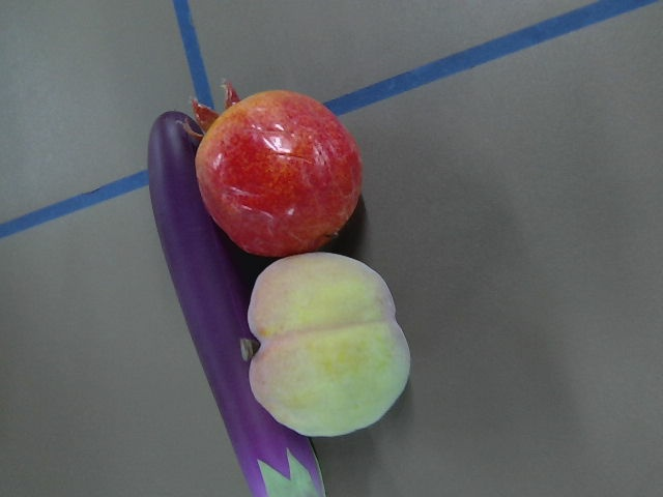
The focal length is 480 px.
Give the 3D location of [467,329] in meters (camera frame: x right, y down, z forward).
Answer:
(0.070, 0.043, 0.246)

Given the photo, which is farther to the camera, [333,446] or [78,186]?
[78,186]

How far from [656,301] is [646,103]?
0.093 meters

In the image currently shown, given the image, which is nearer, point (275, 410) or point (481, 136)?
point (275, 410)

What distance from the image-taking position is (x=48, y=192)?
0.327m

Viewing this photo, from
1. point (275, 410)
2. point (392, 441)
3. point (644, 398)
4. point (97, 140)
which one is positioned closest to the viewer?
point (275, 410)

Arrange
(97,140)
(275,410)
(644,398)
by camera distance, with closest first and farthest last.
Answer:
(275,410) → (644,398) → (97,140)

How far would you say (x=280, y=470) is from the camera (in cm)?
23.5

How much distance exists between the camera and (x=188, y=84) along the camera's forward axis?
0.970 ft

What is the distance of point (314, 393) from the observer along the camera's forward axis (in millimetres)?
190

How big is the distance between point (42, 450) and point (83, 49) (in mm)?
276

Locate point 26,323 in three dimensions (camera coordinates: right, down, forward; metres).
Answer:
(-0.213, 0.054, 0.332)

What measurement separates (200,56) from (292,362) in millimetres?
203

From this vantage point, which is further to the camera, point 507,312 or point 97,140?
point 97,140

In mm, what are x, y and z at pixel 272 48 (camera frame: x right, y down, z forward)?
(-34, -116, 279)

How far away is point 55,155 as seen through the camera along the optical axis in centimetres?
32.6

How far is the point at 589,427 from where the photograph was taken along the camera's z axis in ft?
0.750

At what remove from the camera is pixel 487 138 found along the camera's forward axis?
0.244m

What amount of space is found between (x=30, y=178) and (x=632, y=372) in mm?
382

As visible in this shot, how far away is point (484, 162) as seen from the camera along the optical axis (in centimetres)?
24.5

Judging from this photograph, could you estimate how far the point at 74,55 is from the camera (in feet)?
1.058

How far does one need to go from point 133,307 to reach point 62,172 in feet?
0.349

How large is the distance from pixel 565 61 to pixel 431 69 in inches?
2.55
